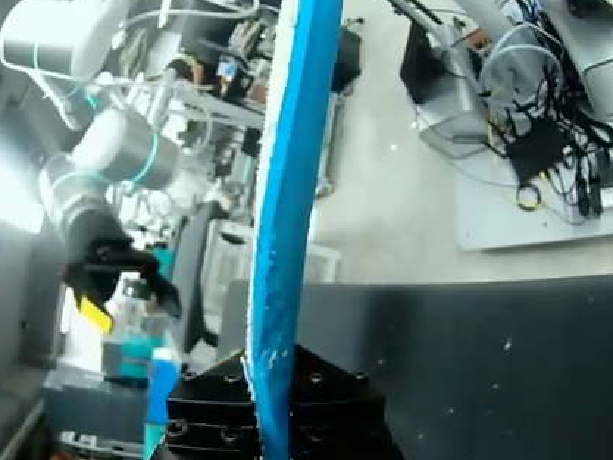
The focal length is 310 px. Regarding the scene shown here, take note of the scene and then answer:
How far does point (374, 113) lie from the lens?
5.596 feet

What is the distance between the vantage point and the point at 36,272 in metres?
3.591

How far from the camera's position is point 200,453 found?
0.059 meters

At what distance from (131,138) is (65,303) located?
17.033 ft

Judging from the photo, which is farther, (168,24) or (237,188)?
(168,24)

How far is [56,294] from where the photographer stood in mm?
3737

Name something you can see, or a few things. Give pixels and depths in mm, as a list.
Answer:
- insole (291,169): 58 mm

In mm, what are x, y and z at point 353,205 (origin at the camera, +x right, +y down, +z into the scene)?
(258, -136, 1686)

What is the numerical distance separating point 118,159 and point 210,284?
3.225 ft

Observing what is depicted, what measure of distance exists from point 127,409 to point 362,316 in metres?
1.851

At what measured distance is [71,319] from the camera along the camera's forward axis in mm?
3896

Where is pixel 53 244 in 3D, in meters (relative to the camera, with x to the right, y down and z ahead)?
(-3.944, 0.212, 3.688)

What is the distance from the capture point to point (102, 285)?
325mm

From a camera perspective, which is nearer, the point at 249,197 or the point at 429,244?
the point at 429,244

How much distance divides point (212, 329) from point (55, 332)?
4605 millimetres

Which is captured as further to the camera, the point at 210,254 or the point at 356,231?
the point at 356,231

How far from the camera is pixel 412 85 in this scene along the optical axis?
793mm

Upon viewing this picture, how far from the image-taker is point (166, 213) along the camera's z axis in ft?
11.225
